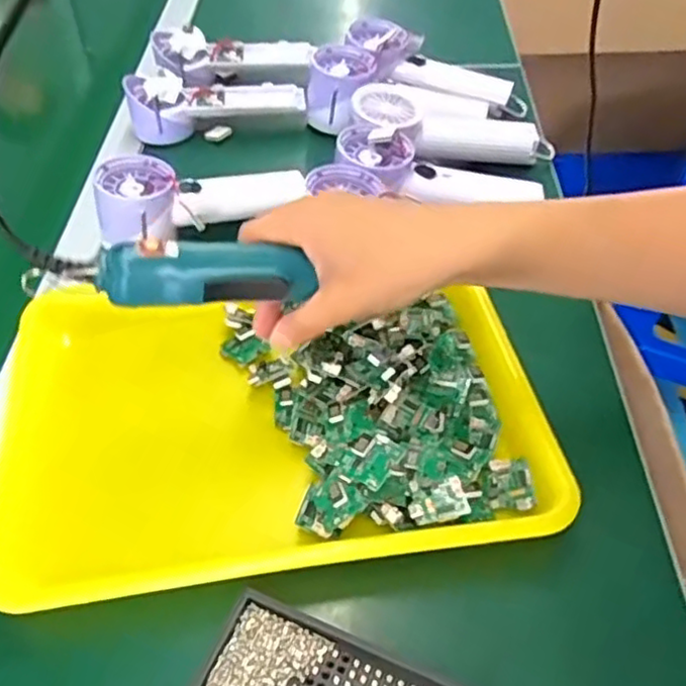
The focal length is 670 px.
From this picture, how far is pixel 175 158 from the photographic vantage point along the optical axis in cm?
68.4

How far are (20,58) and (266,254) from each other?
1773 mm

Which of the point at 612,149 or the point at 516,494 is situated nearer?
the point at 516,494

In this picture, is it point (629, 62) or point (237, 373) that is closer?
point (237, 373)

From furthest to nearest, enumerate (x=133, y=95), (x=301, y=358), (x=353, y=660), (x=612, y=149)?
(x=612, y=149) > (x=133, y=95) > (x=301, y=358) > (x=353, y=660)

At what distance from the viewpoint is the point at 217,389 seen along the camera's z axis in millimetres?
466

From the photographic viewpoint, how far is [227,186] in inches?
22.50

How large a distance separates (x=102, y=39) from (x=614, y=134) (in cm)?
135.6

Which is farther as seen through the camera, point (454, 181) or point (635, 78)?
point (635, 78)

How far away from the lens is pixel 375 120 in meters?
0.593

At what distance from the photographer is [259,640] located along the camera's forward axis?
33.2 cm

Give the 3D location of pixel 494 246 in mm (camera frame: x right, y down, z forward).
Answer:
(81, -52, 375)

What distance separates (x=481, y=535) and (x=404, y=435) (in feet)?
0.270

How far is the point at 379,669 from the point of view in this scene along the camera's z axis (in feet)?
1.067

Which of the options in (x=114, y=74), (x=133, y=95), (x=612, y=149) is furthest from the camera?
(x=114, y=74)

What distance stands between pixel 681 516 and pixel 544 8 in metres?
0.807

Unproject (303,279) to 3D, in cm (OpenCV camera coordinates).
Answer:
(-2.3, -3.6, 39.4)

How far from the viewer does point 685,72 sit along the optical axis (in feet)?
4.074

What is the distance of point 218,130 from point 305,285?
354 mm

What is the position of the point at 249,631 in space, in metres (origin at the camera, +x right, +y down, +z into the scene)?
(-0.048, 0.148, 0.334)

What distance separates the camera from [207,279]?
1.203ft

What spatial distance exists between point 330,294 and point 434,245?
65 mm

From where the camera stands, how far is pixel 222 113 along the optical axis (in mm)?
673
